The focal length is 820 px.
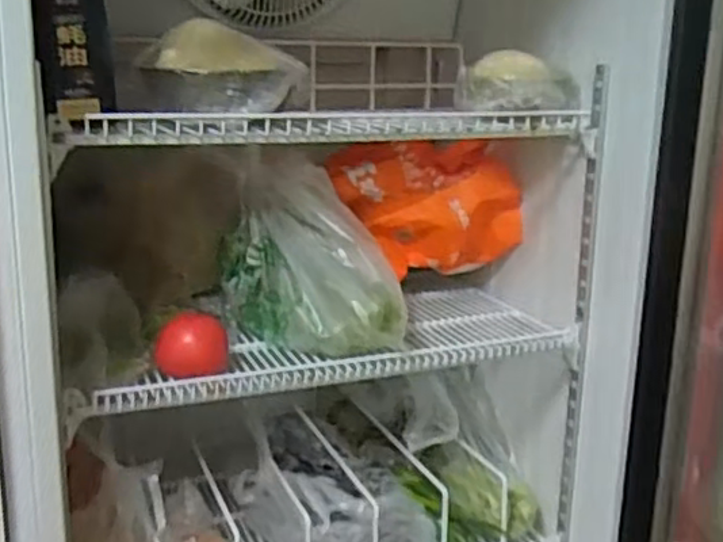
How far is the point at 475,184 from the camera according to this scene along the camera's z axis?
3.261 feet

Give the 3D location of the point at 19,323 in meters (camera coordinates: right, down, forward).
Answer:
(-0.260, 0.040, 0.610)

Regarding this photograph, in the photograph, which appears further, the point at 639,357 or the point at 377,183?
the point at 377,183

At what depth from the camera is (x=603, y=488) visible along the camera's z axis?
935 mm

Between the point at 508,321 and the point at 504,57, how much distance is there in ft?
1.016

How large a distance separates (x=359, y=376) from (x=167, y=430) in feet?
1.093

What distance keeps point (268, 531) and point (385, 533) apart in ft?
0.491

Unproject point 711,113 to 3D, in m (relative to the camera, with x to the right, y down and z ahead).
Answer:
(0.318, -0.144, 0.759)

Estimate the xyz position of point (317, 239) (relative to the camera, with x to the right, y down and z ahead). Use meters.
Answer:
(-0.046, -0.033, 0.849)

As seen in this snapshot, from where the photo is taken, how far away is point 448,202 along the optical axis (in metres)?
0.987

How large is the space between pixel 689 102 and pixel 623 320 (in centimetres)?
23.7

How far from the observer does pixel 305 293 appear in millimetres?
839

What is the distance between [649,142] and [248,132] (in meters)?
0.399

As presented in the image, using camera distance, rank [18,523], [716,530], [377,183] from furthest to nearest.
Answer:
1. [377,183]
2. [716,530]
3. [18,523]

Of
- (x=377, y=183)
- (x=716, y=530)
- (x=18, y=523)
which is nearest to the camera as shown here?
(x=18, y=523)

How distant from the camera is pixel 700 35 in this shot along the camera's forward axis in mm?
749

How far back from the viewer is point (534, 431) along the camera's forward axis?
107.1 cm

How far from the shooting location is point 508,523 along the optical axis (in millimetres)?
969

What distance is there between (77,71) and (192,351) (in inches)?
10.88

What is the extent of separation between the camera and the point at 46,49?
2.148 ft

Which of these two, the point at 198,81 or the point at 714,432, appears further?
the point at 714,432

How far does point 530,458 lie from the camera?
1071 millimetres

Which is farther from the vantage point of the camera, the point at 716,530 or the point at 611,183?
the point at 716,530
